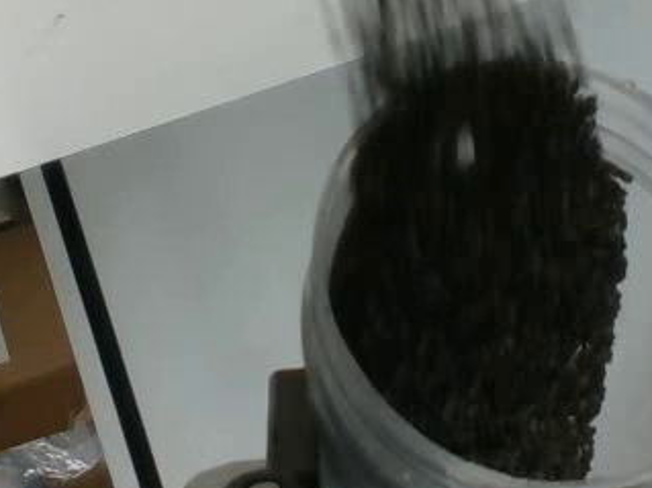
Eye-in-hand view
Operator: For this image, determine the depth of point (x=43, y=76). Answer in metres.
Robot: 0.727m
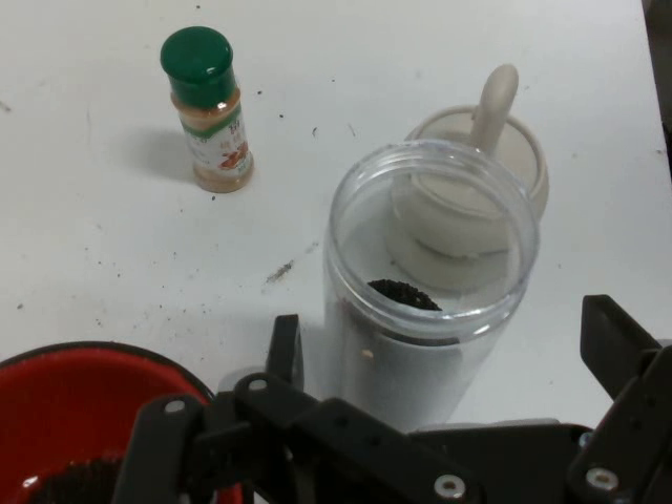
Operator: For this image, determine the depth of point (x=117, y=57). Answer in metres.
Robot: 0.459m
